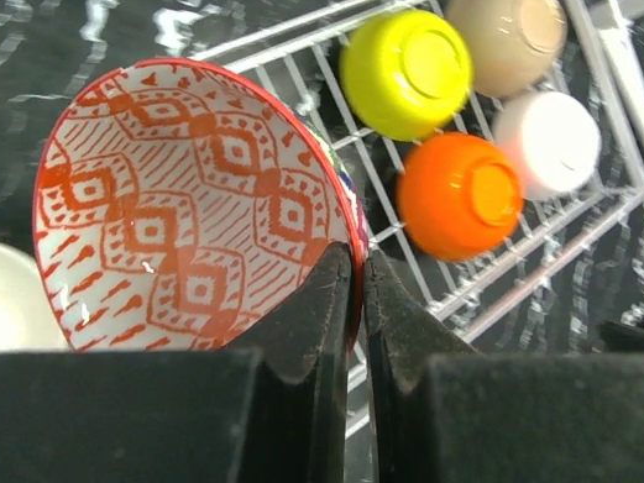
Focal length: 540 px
What's the actual width across the yellow-green bowl seen at (406, 56)? Answer: 103 mm
Let me know the depth of the orange bowl seen at (460, 192). Answer: 429 mm
Width of the orange bowl seen at (460, 192) please. Answer: 100 mm
Is the red-patterned bowl seen at (194, 199) nearer to the camera than the tan bowl seen at (507, 19), or the other way round? Answer: The red-patterned bowl
I want to know how far the yellow-green bowl seen at (406, 56) is from the camera. Answer: 410 mm
